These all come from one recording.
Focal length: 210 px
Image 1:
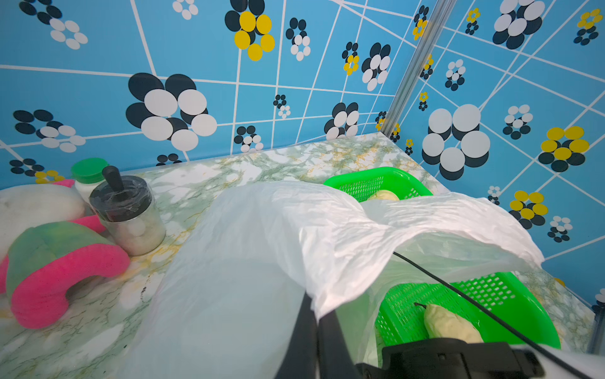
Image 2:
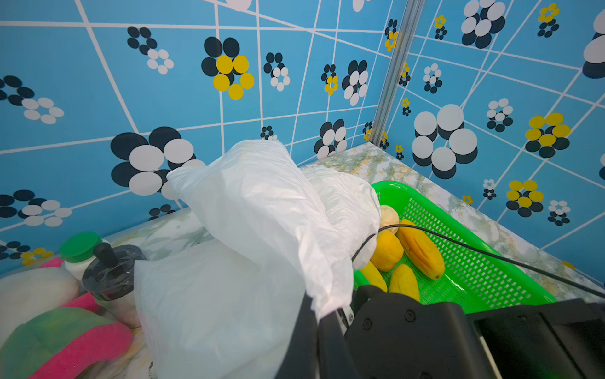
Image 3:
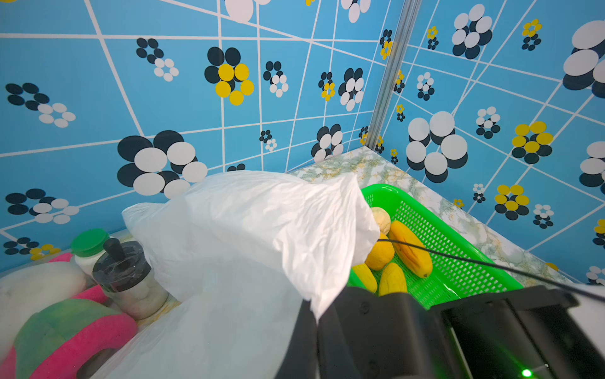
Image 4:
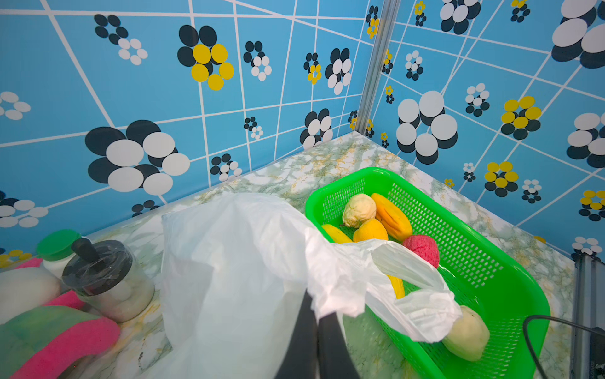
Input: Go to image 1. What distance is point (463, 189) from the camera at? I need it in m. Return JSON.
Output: {"answer_m": 0.693}
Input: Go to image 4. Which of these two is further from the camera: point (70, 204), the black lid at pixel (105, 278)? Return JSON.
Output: {"answer": "point (70, 204)"}
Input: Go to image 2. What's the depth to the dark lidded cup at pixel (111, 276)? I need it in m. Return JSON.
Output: {"answer_m": 0.267}
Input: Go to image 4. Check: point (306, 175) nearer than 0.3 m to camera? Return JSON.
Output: {"answer": false}
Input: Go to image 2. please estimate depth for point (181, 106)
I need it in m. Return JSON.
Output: {"answer_m": 0.419}
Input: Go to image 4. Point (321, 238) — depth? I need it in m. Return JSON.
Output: {"answer_m": 0.114}
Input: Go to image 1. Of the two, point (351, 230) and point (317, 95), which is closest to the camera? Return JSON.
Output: {"answer": "point (351, 230)"}
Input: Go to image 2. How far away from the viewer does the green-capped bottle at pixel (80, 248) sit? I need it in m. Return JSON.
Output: {"answer_m": 0.291}
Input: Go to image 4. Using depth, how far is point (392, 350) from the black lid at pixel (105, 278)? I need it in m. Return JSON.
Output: {"answer_m": 0.418}
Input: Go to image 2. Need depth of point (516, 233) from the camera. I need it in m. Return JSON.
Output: {"answer_m": 0.612}
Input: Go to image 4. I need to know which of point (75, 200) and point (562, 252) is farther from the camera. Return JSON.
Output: {"answer": "point (562, 252)"}
